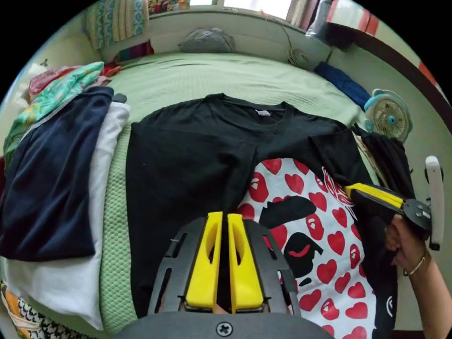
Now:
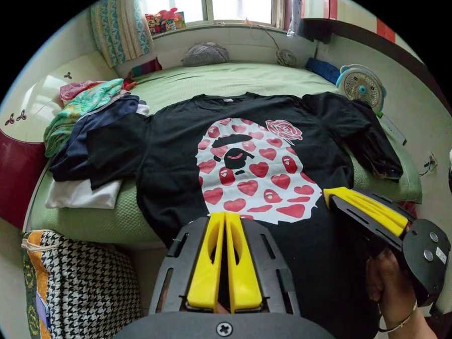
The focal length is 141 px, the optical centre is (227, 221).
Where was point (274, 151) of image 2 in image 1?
[341, 235]
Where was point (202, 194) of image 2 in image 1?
hidden
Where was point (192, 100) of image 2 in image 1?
[204, 102]
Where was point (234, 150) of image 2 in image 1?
[295, 237]
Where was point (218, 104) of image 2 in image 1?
[250, 117]
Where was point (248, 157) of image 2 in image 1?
[314, 252]
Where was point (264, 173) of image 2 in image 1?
[330, 276]
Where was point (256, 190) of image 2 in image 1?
[318, 305]
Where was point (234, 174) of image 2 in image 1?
[296, 285]
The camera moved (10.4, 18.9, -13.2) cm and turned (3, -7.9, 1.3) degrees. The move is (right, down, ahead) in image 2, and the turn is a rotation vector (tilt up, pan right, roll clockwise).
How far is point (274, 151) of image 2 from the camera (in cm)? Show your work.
In image 1: (341, 235)
Lens distortion: too large to triangulate
Depth: about 29.0 cm
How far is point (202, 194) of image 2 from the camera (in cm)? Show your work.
In image 1: hidden, so can't triangulate
Depth: about 27.6 cm
